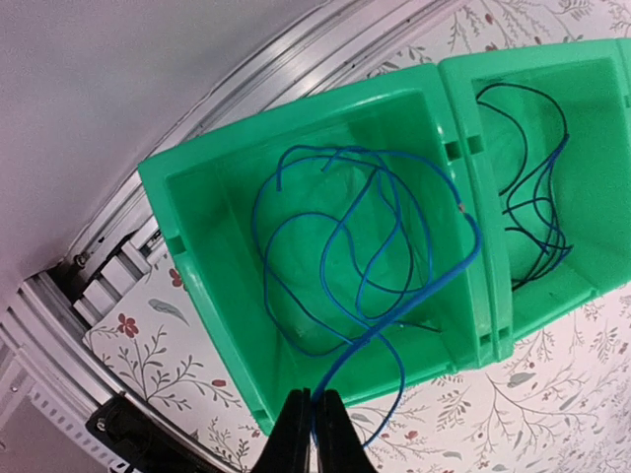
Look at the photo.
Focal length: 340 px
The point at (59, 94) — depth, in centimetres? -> Looks like 9.6 centimetres.
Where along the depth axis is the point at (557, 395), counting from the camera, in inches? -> 10.2 inches, roughly.
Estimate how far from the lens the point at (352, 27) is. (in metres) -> 0.206 metres.
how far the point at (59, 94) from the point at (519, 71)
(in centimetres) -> roughly 18.5 centimetres
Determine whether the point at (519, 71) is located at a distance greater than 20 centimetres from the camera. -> no
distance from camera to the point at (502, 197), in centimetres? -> I'd estimate 20.1 centimetres.
